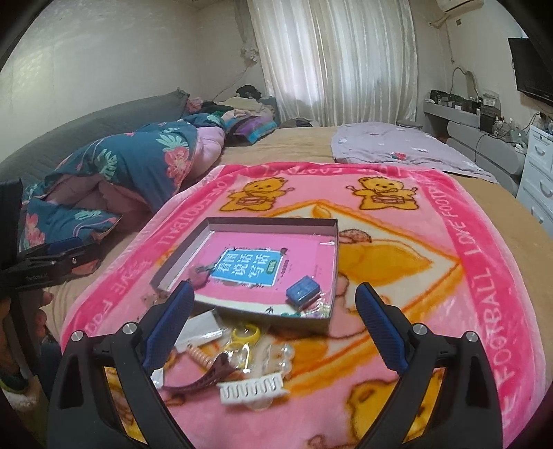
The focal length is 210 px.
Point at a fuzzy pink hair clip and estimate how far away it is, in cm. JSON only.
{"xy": [200, 273], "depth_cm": 34.9}
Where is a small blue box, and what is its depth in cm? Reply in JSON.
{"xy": [302, 291], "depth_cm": 28.9}
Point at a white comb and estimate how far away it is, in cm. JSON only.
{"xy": [254, 392], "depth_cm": 16.6}
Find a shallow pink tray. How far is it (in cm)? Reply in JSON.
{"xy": [180, 257], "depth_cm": 40.4}
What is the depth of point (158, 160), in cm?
58.7
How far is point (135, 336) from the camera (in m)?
0.062
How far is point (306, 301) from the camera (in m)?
0.284
